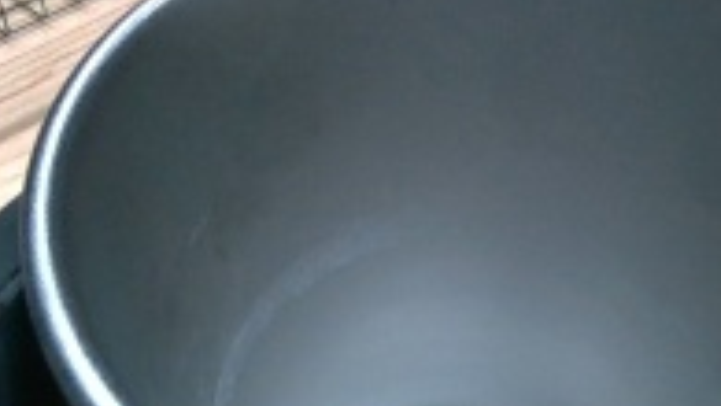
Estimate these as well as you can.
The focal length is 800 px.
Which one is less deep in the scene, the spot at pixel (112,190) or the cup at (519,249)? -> spot at pixel (112,190)
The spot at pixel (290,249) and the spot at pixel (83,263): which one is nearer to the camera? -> spot at pixel (83,263)
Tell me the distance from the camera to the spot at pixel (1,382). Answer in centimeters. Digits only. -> 6.7
